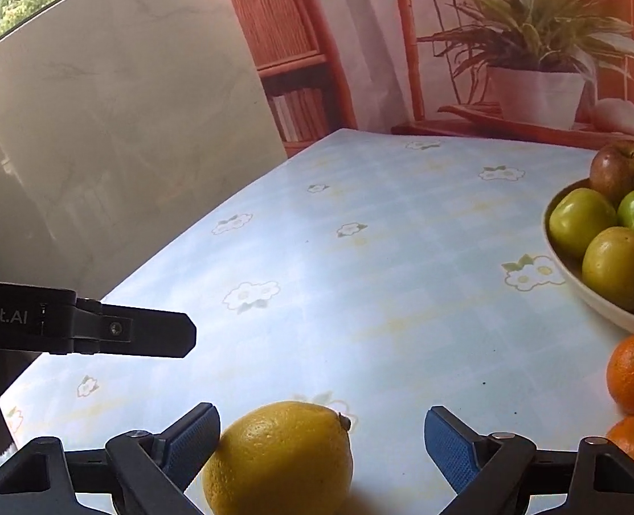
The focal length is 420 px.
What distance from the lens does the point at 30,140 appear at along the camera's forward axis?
2.742 ft

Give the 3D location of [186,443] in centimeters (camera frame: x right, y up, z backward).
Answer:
(-3.4, -4.7, -9.7)

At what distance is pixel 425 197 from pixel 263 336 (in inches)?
7.77

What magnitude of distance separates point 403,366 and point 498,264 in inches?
4.16

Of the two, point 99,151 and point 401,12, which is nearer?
point 401,12

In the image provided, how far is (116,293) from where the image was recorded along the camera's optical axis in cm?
40.2

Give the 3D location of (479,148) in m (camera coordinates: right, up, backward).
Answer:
(0.182, 0.128, -0.449)

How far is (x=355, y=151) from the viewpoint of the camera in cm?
53.3

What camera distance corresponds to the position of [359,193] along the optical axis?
0.419 meters

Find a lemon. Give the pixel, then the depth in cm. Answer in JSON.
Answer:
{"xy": [280, 466], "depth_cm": 11.2}

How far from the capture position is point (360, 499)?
0.161 metres

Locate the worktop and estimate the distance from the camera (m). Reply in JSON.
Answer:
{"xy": [343, 281], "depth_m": 0.303}

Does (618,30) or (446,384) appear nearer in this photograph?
(446,384)

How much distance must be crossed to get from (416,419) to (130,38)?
993 mm

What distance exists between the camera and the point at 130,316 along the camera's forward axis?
147 millimetres

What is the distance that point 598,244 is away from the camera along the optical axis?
0.633 ft

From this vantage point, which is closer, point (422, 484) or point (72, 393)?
point (422, 484)

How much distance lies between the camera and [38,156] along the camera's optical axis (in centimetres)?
85.7

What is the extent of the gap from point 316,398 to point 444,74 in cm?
53.4
